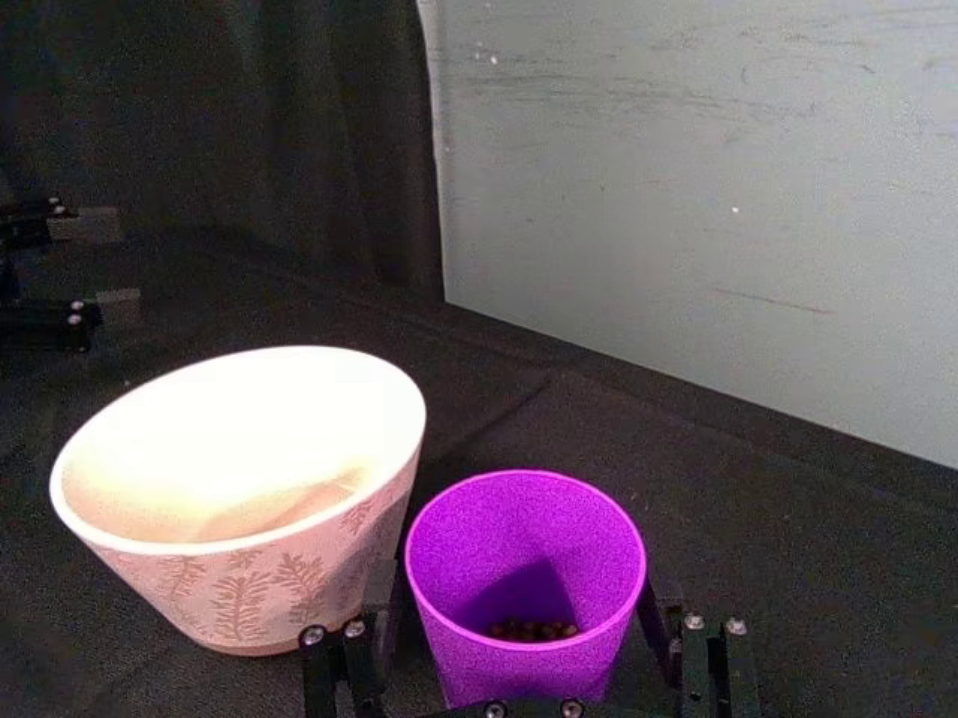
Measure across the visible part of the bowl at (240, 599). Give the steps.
Actual size ≈ 12.8 cm
Opposite edges: (147, 600), (367, 355)
Size in pixels = sqrt((367 - 147)^2 + (600 - 355)^2) = 329 px
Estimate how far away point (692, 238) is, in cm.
64.7
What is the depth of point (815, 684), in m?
0.211
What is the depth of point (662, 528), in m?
0.281
